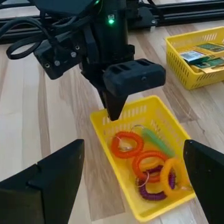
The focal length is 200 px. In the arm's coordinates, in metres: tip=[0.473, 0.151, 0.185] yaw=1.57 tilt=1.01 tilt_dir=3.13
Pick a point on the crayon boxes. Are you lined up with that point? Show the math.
Crayon boxes: pixel (205, 56)
Going straight down, the gripper lands at: (121, 217)
Gap right in the image ≈ 0.159 m
Gap up in the image ≈ 0.262 m
Image right, in the arm's axes = (cos(yaw), sin(yaw)) = (cos(1.57), sin(1.57)) = (0.001, 1.000)
Image up, in the arm's axes = (-sin(yaw), cos(yaw)) = (-1.000, 0.001)
Move = gap right × image right + gap up × image up = 0.159 × (0.001, 1.000) + 0.262 × (-1.000, 0.001) = (-0.262, 0.159) m
Goal = tip + move = (0.473, 0.151) + (-0.262, 0.159) = (0.211, 0.310) m
Length of the move = √((-0.262)² + 0.159²) = 0.306 m
Lined up (within 0.02 m)? 0.306 ≥ 0.02, so no
